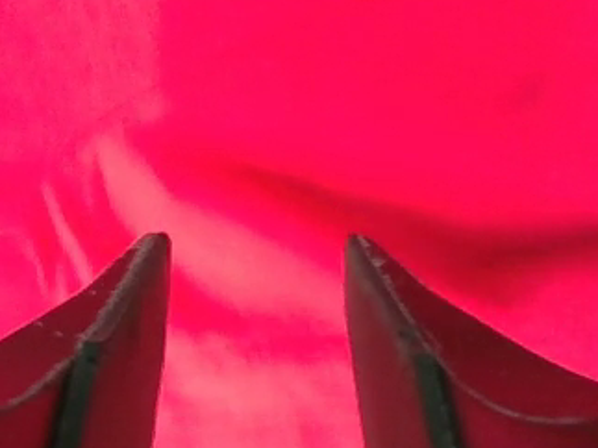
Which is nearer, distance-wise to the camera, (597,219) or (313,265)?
(597,219)

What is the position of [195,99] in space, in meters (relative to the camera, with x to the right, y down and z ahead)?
(-0.028, -0.034, 0.193)

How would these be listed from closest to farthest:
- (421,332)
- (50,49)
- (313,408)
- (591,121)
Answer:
(421,332) → (591,121) → (50,49) → (313,408)

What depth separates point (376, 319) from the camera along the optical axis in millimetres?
114

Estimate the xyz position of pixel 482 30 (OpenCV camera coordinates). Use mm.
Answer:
(44, -47, 173)

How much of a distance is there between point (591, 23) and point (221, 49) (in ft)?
0.297

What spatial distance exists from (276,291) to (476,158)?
0.226 feet

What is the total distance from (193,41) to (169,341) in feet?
0.305

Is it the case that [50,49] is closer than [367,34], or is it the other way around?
[367,34]

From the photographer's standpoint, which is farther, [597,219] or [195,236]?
[195,236]

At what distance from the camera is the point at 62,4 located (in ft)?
0.635

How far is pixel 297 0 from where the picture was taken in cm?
17.8

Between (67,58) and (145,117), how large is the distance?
28 mm

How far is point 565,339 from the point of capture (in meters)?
0.193

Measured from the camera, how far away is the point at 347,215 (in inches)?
7.80

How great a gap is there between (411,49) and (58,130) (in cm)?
10.3

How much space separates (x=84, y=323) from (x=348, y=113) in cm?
10.7

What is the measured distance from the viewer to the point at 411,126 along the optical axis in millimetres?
185

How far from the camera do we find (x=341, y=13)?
0.177 meters

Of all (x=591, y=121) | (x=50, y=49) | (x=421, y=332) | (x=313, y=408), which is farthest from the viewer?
(x=313, y=408)

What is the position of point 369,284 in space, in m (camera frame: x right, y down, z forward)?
(0.011, 0.010, 0.120)

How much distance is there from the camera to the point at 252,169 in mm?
198

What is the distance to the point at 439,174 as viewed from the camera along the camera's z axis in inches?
7.45
